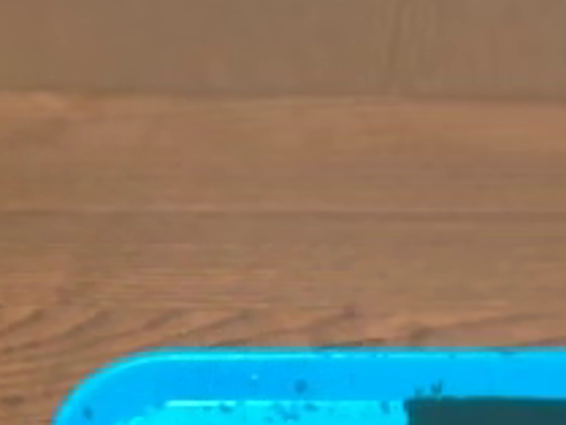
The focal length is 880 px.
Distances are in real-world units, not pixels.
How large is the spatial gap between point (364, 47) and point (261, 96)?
7.8cm

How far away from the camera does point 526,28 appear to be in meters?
0.63

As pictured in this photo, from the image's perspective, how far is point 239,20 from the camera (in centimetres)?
60.0

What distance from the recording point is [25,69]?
0.60 meters

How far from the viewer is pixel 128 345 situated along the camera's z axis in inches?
14.73

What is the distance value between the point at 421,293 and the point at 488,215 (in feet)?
0.31

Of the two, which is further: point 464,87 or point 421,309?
point 464,87

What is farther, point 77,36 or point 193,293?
point 77,36

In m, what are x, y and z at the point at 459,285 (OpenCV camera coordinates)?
(0.083, 0.035, 0.437)

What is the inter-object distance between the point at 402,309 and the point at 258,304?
0.07 metres

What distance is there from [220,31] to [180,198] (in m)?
0.16

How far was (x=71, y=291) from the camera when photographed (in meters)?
0.40

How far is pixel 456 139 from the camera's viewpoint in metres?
0.58

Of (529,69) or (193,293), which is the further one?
(529,69)

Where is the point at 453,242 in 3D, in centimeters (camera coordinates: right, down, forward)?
(8.7, 1.6, 47.3)

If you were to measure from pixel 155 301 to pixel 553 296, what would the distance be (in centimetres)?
18.9

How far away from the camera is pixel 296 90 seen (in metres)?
0.63

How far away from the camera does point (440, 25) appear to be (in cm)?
61.9

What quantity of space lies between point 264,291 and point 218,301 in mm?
24

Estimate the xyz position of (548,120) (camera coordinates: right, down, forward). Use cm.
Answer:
(17.8, -6.3, 62.2)

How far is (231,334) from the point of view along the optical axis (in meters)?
0.39
